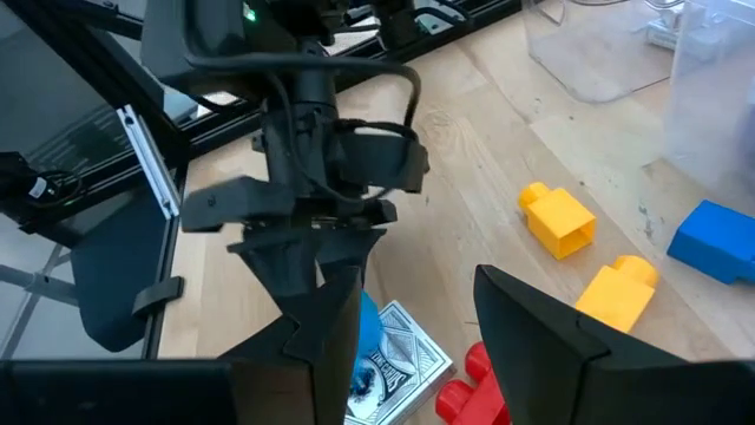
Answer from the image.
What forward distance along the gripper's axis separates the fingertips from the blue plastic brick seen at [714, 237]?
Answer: 4.8 in or so.
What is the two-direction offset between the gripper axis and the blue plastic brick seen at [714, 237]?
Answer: The gripper should go 7.8 in to the right and 1.6 in down.
